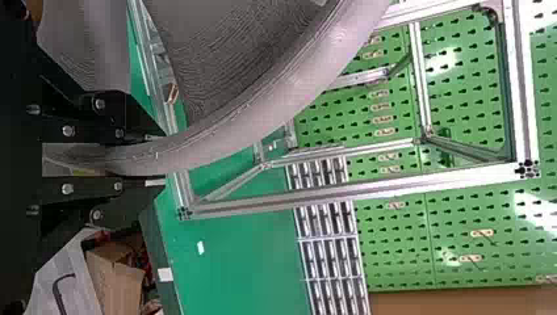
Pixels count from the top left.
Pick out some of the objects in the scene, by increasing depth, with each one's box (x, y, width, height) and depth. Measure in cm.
aluminum profile frame: [189, 0, 351, 219], 29.6 cm
aluminum profile frame: [127, 0, 70, 209], 37.9 cm
cardboard box: [85, 243, 60, 72], 80.6 cm
green pegboard: [296, 10, 261, 281], 107.8 cm

